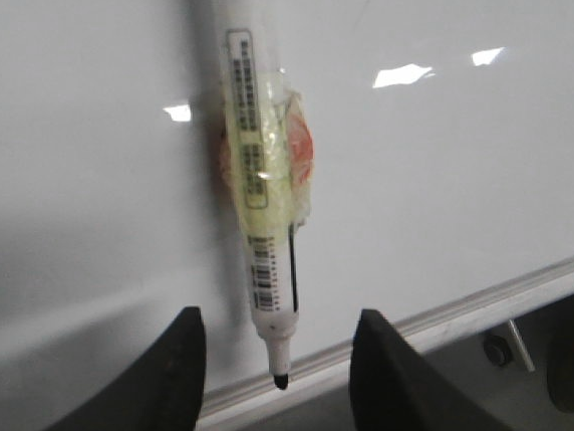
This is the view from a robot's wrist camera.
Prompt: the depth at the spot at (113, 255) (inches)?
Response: 5.8 in

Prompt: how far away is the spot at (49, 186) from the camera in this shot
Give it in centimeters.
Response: 13.3 cm

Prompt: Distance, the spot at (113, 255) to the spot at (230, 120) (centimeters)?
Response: 5.5 cm

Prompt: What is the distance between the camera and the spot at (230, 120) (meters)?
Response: 0.130 m

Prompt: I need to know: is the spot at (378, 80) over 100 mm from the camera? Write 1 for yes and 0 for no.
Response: 1

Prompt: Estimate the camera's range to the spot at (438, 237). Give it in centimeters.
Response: 20.8 cm

